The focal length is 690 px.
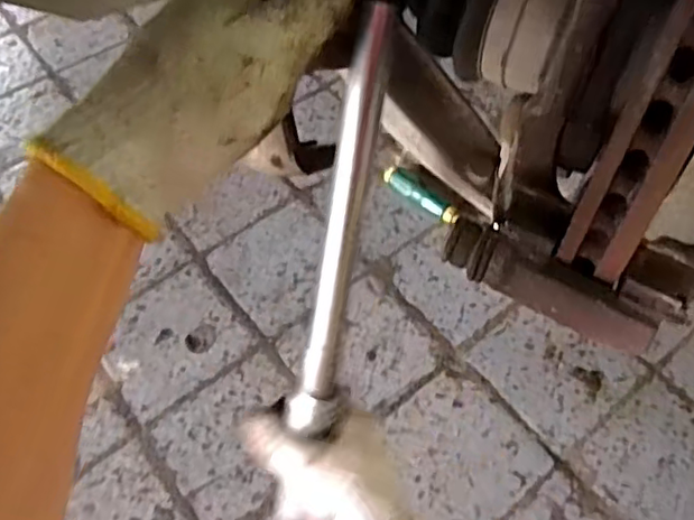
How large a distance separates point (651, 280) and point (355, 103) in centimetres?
17.4

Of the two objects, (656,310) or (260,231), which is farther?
(260,231)

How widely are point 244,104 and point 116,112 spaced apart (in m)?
0.049

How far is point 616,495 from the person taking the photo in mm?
682

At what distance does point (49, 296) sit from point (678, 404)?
2.181ft

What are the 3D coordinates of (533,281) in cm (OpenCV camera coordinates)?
(7.7, 0.8, 28.0)

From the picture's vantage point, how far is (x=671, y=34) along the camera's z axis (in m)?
0.215

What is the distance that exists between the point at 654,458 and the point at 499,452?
0.510 ft

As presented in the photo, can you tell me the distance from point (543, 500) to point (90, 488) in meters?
0.446

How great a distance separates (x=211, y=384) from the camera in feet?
2.584

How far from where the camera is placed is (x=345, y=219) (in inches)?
16.20

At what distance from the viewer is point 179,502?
72.0cm

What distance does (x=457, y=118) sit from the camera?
0.447 metres

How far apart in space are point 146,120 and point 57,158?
0.110ft

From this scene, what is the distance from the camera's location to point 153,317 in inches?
33.03

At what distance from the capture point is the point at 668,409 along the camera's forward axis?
0.724 meters

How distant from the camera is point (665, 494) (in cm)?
67.8

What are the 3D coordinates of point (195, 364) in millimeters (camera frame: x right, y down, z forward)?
(-164, 111, 802)

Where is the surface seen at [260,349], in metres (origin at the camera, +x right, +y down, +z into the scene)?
(-0.093, 0.096, 0.807)
